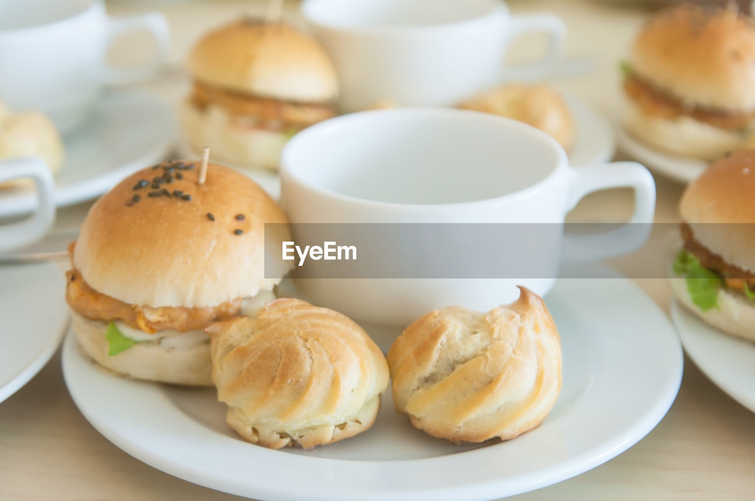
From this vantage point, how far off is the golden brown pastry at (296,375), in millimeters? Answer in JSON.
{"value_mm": 320}

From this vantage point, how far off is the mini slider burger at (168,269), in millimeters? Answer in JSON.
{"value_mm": 345}

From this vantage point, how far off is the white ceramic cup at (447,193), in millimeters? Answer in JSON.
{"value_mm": 423}

